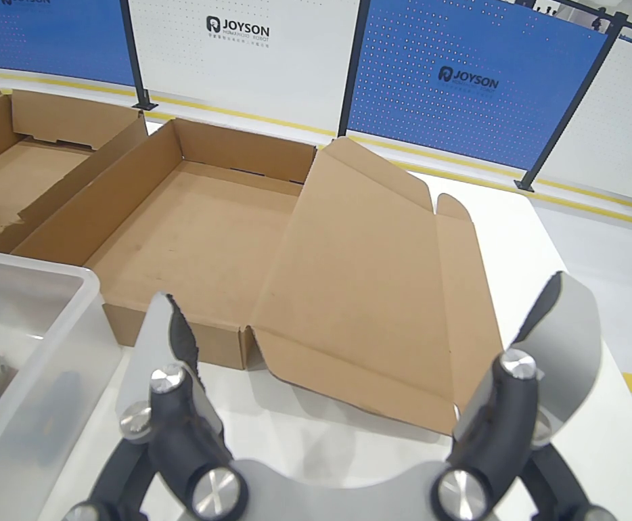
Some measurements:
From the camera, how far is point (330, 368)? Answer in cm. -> It's 24.8 centimetres away.
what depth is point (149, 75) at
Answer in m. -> About 2.420 metres.
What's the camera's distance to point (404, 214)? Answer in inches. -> About 17.8 inches from the camera.
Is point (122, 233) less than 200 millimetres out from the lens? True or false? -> False
